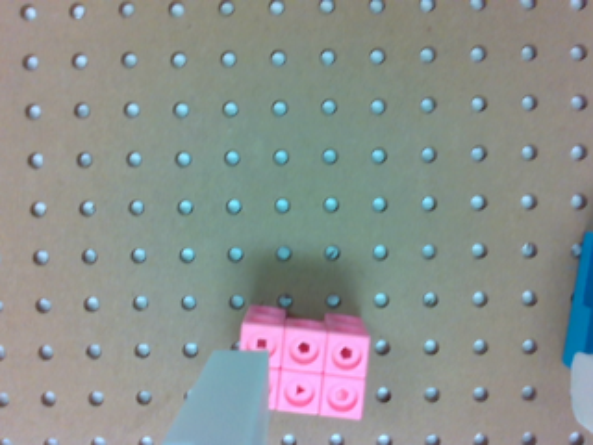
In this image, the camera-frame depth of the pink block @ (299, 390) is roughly 26.2 centimeters.
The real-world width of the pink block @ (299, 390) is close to 1.9 centimeters.
